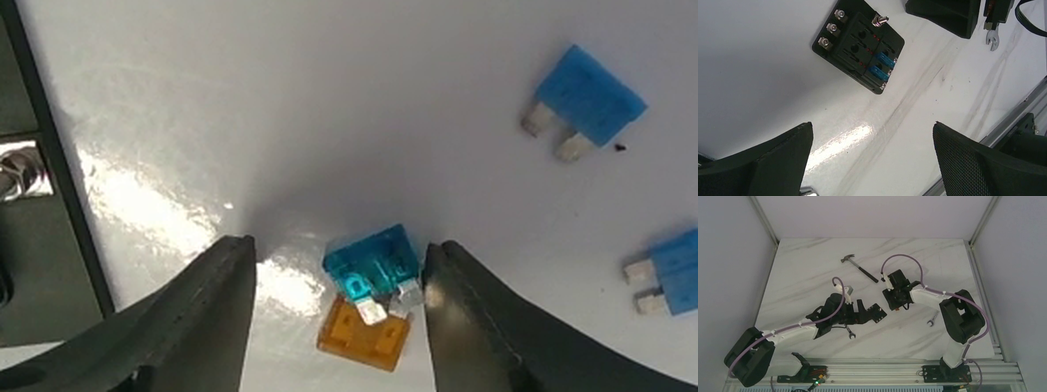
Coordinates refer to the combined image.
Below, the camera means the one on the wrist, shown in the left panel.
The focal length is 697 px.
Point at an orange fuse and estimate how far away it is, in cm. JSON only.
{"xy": [365, 336], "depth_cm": 15.8}
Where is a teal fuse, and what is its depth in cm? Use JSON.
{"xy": [373, 258], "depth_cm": 15.0}
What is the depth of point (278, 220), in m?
0.151
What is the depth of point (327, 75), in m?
0.138
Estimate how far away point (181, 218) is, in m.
0.151
